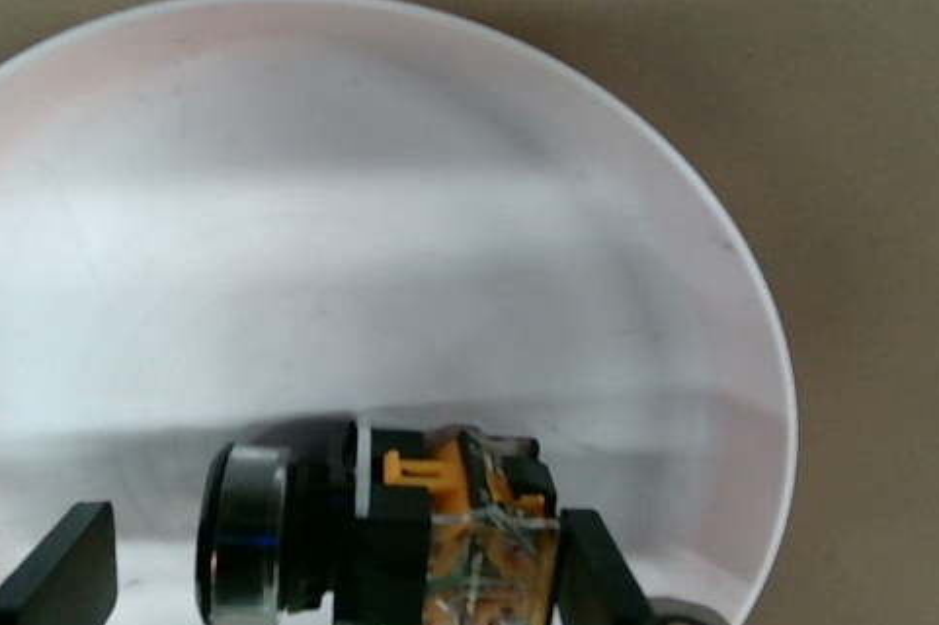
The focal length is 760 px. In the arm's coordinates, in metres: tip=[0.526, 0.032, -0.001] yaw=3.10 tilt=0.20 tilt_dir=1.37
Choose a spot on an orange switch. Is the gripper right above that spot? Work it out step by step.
Orange switch: at (389, 541)
Going straight down, the gripper lands at: (343, 526)
Offset right in the image ≈ 0.010 m
Offset up in the image ≈ 0.015 m
Image right, in the arm's axes = (cos(yaw), sin(yaw)) = (cos(3.10), sin(3.10)) = (-0.999, 0.042)
Image up, in the arm's axes = (-sin(yaw), cos(yaw)) = (-0.042, -0.999)
Move = offset right * image right + offset up * image up = 0.010 * (-0.999, 0.042) + 0.015 * (-0.042, -0.999) = (-0.011, -0.015) m
Goal = tip + move = (0.526, 0.032) + (-0.011, -0.015) = (0.515, 0.017) m
Length of the move = sqrt((-0.011)^2 + (-0.015)^2) = 0.019 m
Lined up (within 0.02 m)? 0.019 < 0.02, so yes
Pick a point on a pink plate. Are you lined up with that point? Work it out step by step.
Pink plate: at (291, 208)
Going straight down, the gripper lands at: (343, 526)
Offset right in the image ≈ -0.008 m
Offset up in the image ≈ 0.071 m
Image right, in the arm's axes = (cos(yaw), sin(yaw)) = (cos(3.10), sin(3.10)) = (-0.999, 0.042)
Image up, in the arm's axes = (-sin(yaw), cos(yaw)) = (-0.042, -0.999)
Move = offset right * image right + offset up * image up = -0.008 * (-0.999, 0.042) + 0.071 * (-0.042, -0.999) = (0.005, -0.071) m
Goal = tip + move = (0.526, 0.032) + (0.005, -0.071) = (0.531, -0.039) m
Length of the move = sqrt(0.005^2 + (-0.071)^2) = 0.071 m
Lined up (within 0.02 m)? 0.071 >= 0.02, so no
